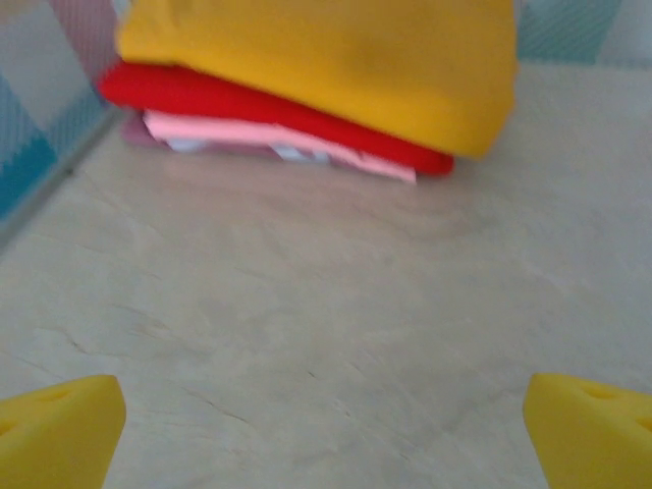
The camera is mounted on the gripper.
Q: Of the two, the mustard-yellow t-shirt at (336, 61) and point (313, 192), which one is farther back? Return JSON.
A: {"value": "point (313, 192)"}
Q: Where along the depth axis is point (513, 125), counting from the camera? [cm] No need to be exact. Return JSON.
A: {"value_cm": 34}
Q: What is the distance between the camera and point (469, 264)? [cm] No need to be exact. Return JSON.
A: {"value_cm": 25}
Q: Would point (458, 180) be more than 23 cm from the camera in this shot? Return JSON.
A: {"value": true}
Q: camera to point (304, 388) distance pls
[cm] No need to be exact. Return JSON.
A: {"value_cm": 21}
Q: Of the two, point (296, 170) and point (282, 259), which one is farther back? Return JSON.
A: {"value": "point (296, 170)"}
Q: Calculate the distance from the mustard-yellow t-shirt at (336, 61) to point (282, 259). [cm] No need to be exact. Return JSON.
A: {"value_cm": 13}
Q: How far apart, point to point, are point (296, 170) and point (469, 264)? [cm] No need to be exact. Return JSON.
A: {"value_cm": 15}
